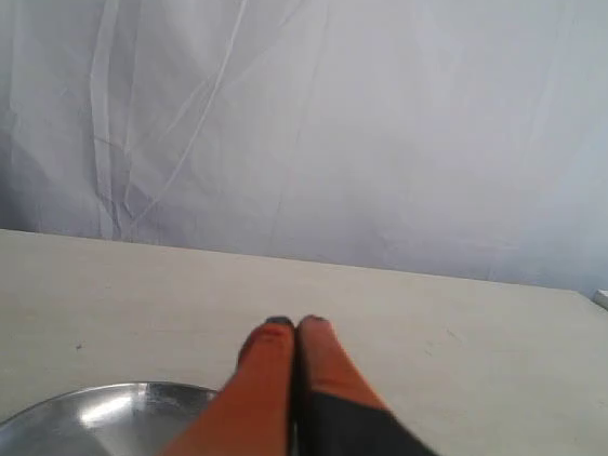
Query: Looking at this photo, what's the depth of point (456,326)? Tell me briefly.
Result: Maybe 62.2 cm.
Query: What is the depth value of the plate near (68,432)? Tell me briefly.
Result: Roughly 31.7 cm.
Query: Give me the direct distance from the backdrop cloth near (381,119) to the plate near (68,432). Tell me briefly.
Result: Somewhere around 52.8 cm.
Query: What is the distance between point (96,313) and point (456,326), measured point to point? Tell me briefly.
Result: The distance is about 39.2 cm.
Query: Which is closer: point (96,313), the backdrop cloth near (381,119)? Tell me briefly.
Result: Point (96,313), I think.
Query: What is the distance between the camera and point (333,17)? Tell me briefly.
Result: It's roughly 63.7 cm from the lens.
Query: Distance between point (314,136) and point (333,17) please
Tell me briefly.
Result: 14.7 cm or so.
